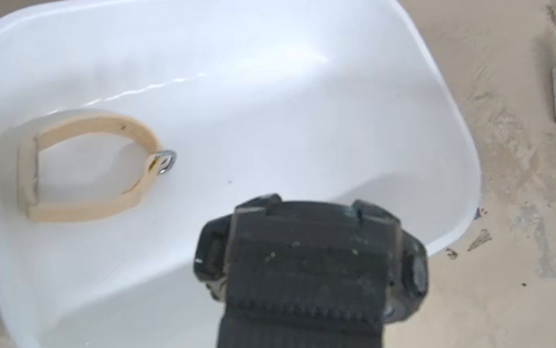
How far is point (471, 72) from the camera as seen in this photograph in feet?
1.251

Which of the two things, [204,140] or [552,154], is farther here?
[552,154]

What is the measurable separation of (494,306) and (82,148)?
271 millimetres

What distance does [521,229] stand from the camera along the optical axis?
341 millimetres

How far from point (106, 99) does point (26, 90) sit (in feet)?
0.148

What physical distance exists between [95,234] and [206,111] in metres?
0.093

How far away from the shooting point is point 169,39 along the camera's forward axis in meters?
0.262

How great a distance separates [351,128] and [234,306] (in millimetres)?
257

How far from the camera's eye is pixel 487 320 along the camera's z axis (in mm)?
305

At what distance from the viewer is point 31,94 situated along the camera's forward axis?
0.769ft

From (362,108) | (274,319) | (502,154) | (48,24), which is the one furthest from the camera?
(502,154)

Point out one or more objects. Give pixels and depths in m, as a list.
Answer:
- tan watch (85,169): 0.251 m
- black watch (310,272): 0.075 m
- storage box (250,81): 0.304 m

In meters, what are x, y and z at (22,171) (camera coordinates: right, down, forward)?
(-0.115, -0.001, 0.215)

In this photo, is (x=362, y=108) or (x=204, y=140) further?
(x=362, y=108)

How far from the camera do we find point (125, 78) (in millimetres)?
268

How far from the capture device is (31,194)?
215mm

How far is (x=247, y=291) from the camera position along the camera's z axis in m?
0.075

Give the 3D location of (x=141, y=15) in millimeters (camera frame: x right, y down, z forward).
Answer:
(-67, -73, 238)
